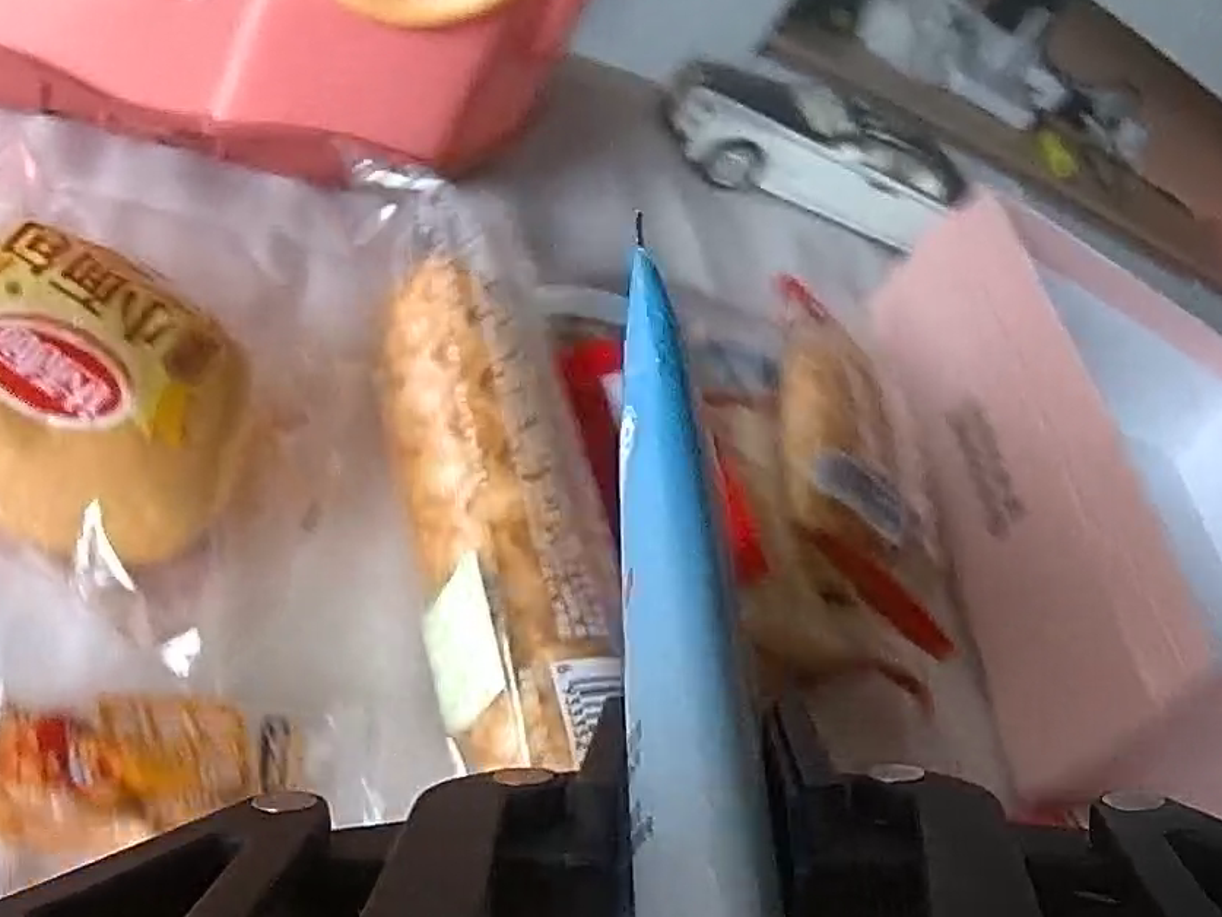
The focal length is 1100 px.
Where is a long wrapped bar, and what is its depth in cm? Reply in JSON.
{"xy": [495, 508], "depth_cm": 18.6}
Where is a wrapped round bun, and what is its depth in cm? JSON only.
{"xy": [72, 413], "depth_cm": 14.6}
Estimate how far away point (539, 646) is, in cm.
17.3
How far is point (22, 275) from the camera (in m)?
0.148
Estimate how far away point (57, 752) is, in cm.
13.0
